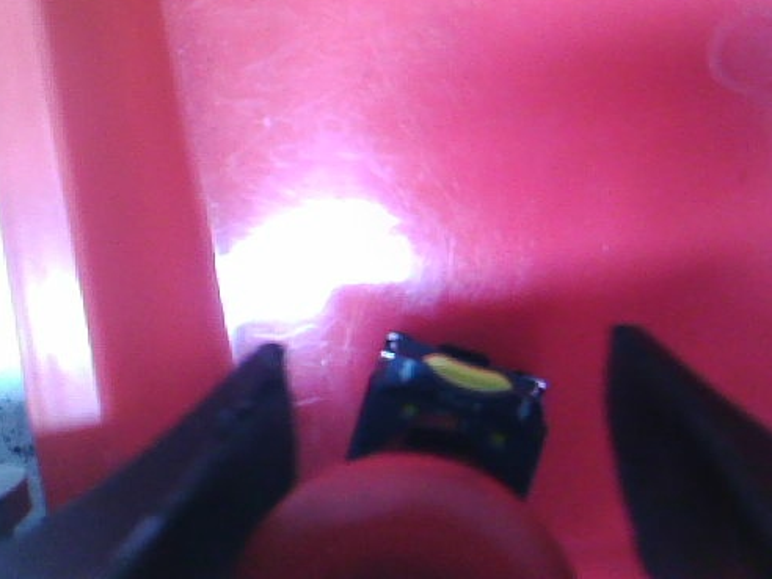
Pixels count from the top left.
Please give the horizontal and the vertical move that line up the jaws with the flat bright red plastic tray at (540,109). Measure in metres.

Shift it 0.017 m right and 0.030 m up.

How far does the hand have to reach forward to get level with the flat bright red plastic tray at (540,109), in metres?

Estimated 0.054 m.

